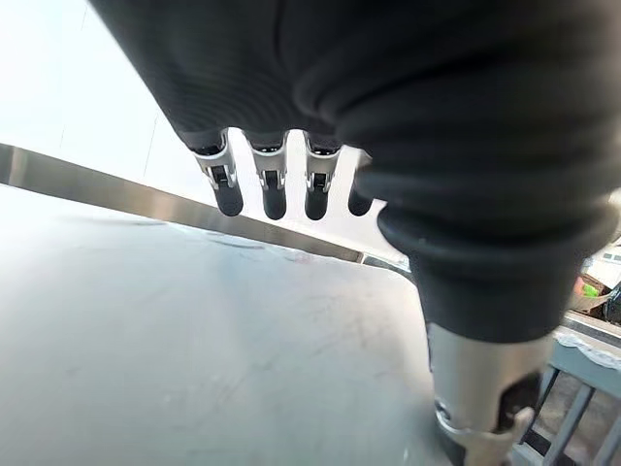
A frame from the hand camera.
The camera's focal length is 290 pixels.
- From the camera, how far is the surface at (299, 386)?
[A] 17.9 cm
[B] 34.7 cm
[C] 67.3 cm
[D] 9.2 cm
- D
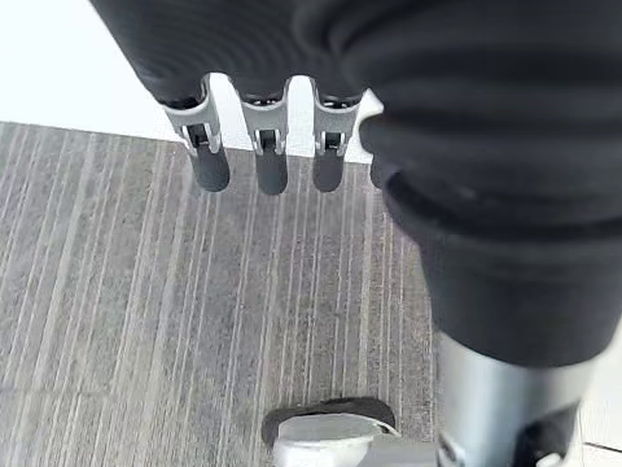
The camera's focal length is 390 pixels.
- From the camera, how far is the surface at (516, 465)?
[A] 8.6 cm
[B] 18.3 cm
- A
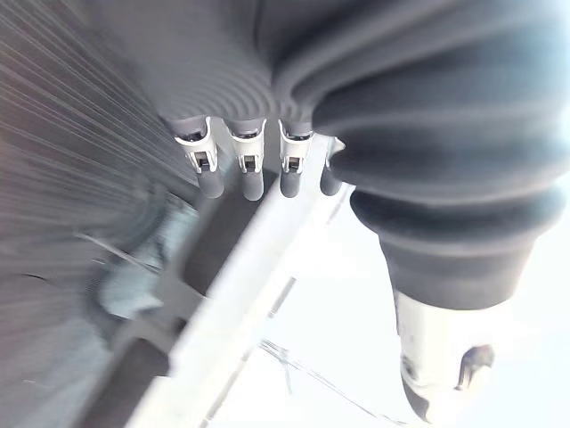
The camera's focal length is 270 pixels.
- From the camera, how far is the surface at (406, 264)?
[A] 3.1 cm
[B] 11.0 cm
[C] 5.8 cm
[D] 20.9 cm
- B
